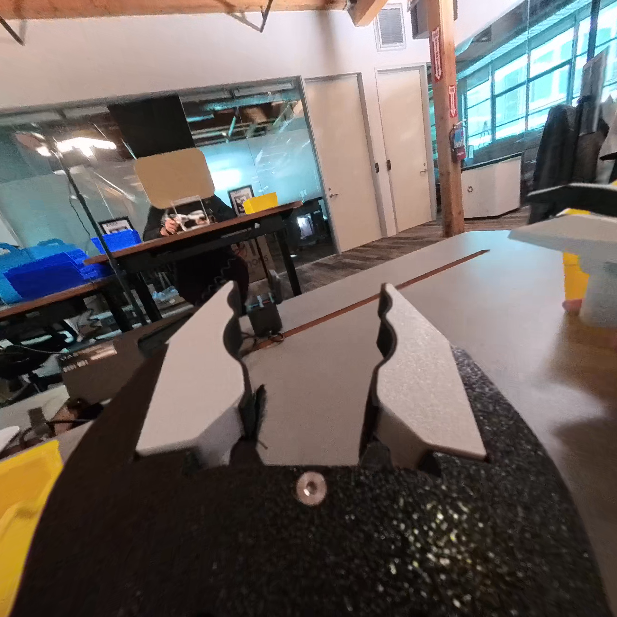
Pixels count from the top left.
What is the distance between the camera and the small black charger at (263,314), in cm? 41.3 cm
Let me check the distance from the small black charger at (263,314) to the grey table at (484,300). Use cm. 31.6 cm
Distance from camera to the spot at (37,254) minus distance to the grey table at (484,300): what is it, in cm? 116.1 cm
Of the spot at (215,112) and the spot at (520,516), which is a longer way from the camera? The spot at (215,112)
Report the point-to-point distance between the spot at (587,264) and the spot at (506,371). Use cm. 9.9 cm
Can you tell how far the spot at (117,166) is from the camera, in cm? 303.7 cm
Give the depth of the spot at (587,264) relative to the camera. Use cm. 18.3 cm
